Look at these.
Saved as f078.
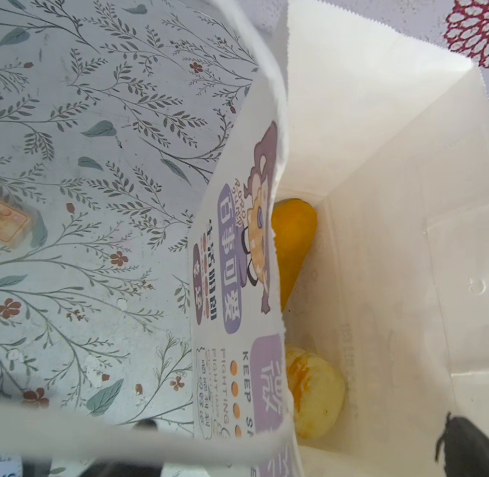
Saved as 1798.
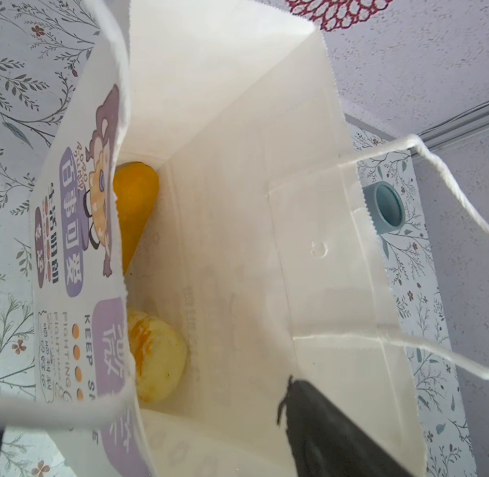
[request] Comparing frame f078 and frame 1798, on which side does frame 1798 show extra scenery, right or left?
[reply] Right.
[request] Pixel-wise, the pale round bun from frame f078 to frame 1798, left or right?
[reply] Left.
